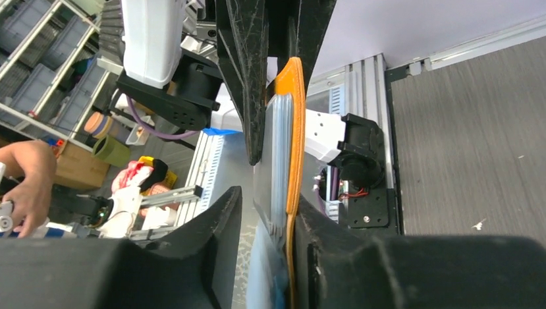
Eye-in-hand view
Find the real distance, not the image one, between point <450, 155> and the orange cover located at <296, 130>. -> About 18.4 inches.
Please identify which of point <432, 256> and the orange cover located at <296, 130> is nearest the camera. -> Point <432, 256>.
Which sits in front relative to the camera, point <519, 10> or point <102, 139>? -> Point <519, 10>.
Find the depth of point <38, 68>. -> About 120.3 inches.
Point <388, 82> or point <326, 78>, which one's closer? -> Point <388, 82>.
From the camera, how far is point <450, 155>? -> About 18.7 inches.
